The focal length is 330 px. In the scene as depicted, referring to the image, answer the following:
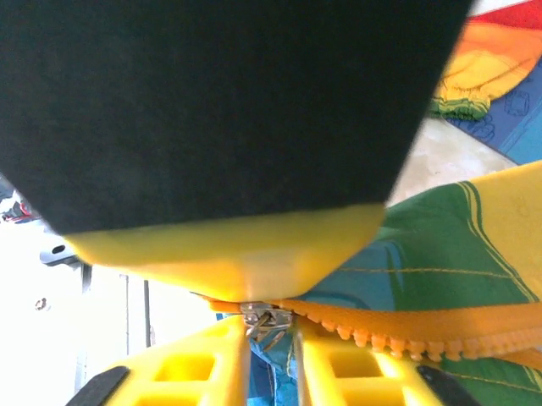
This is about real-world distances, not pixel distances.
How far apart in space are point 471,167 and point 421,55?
0.816 feet

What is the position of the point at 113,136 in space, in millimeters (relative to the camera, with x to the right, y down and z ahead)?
(-15, -6, 31)

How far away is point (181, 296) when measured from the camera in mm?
227

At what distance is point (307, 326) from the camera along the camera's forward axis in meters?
0.072

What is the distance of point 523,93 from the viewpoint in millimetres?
253

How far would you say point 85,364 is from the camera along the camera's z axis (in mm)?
214

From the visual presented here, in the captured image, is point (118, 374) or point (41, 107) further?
point (118, 374)

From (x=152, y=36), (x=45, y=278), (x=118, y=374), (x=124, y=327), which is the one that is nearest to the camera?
(x=152, y=36)

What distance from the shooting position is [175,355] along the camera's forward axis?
0.066m

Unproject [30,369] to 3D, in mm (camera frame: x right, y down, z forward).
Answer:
(-161, 108, 220)

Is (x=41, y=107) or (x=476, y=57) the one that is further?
(x=476, y=57)

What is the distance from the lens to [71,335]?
8.93 inches

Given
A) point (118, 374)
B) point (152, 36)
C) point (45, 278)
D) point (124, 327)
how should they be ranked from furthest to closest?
point (45, 278) → point (124, 327) → point (118, 374) → point (152, 36)

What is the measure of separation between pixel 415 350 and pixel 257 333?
0.034m

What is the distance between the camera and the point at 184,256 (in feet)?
0.125

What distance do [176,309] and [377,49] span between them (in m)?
0.225

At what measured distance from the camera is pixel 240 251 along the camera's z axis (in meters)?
0.038

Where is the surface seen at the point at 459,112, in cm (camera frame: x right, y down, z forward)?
(14.6, -7.3, 25.6)

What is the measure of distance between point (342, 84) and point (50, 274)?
29.7 cm

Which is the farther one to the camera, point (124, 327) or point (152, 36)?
point (124, 327)

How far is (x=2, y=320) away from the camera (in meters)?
0.243

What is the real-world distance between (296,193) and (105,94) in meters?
0.019
